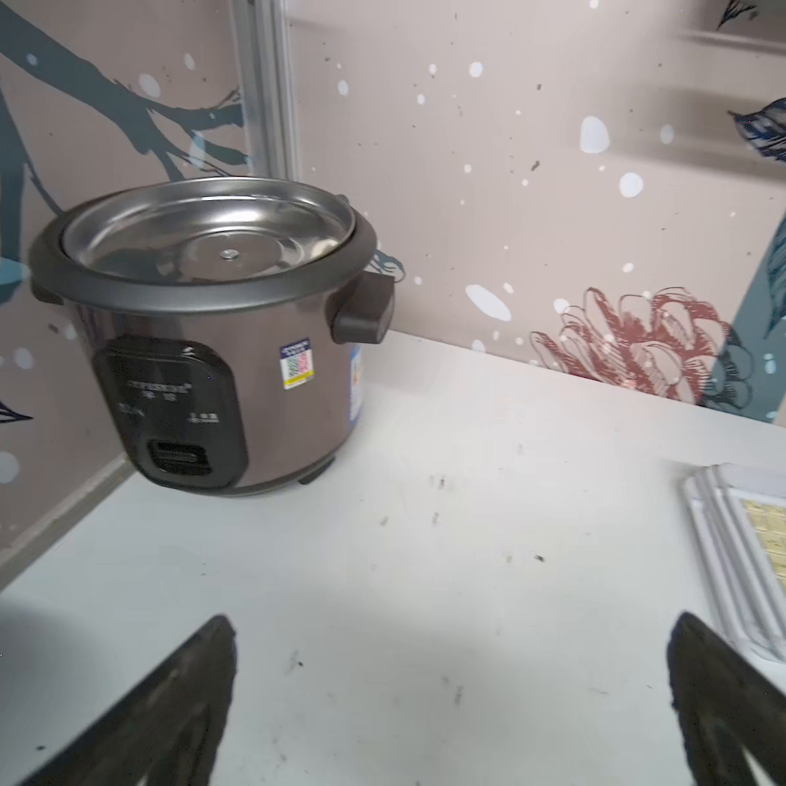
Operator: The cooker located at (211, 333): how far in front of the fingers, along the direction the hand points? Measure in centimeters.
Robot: 15.1 cm
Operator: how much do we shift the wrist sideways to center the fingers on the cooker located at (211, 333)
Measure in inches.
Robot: left by 4.8 in
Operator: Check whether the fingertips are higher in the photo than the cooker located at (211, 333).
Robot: no
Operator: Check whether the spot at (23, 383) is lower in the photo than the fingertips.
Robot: no
